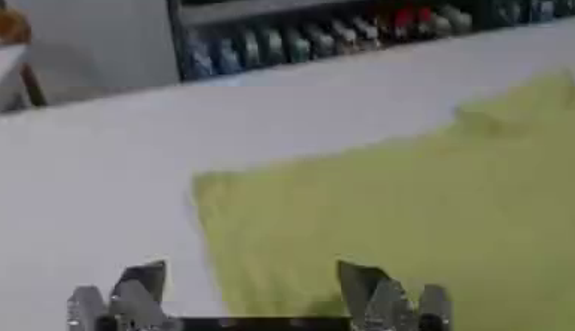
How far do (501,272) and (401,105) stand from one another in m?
0.269

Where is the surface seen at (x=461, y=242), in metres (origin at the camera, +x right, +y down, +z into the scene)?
(0.124, 0.056, 0.378)

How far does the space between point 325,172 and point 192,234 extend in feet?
0.461

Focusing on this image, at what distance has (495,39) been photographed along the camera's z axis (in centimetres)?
73.5

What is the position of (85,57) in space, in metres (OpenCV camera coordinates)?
(-0.801, -0.428, 1.852)

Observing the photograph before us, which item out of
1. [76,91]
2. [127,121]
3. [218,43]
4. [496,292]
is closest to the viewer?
[496,292]

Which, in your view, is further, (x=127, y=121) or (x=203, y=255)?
(x=127, y=121)

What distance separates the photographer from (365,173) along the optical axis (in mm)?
463

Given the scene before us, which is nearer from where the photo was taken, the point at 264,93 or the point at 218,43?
the point at 264,93

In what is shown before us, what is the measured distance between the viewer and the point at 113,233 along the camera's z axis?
40.8 centimetres

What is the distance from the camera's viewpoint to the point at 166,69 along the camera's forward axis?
6.378 feet

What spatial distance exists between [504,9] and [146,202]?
4.469ft

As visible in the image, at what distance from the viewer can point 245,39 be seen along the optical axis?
1481mm

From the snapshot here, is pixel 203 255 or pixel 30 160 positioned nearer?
pixel 203 255

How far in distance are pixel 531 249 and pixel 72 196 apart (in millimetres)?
392

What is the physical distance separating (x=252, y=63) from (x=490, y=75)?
891mm

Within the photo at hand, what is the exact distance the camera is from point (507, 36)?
2.415 ft

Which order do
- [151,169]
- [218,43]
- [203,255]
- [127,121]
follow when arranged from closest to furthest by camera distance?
[203,255], [151,169], [127,121], [218,43]

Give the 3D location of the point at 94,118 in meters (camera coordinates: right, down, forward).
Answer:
(-0.251, -0.061, 0.610)

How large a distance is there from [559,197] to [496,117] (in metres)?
0.136

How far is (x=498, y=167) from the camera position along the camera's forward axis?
457 millimetres

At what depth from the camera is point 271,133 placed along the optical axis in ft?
1.774

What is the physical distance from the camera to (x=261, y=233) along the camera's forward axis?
0.397 meters
